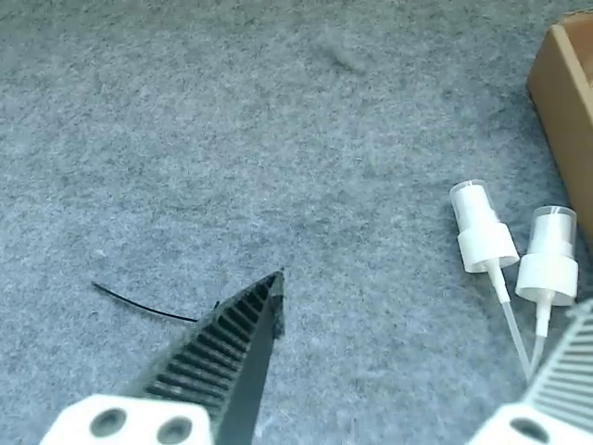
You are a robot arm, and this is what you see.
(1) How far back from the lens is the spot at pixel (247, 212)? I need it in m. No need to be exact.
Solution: 0.23 m
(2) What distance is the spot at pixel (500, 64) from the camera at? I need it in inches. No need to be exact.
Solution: 9 in
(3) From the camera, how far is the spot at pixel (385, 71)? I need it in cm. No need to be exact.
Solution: 25 cm
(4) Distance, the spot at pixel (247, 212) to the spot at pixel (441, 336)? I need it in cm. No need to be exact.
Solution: 12 cm
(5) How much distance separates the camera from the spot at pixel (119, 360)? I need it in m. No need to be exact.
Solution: 0.21 m
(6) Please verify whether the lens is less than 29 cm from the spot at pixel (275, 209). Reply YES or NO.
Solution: YES
